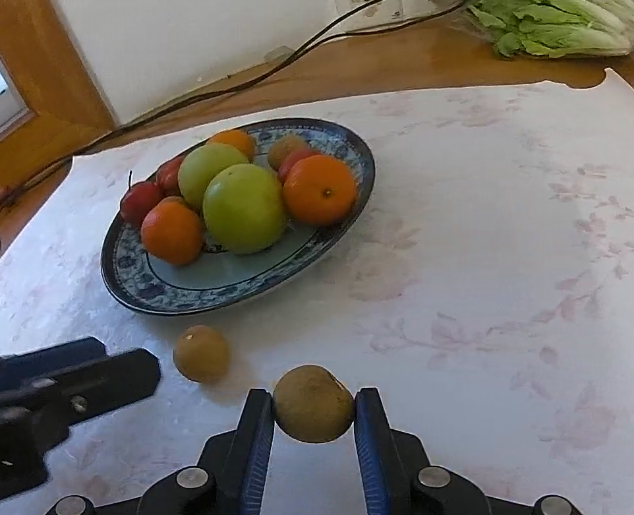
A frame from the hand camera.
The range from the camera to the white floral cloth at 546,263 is 6.6 inches.
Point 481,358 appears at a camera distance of 5.8 inches.
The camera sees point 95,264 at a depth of 10.4 inches.
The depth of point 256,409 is 4.1 inches.
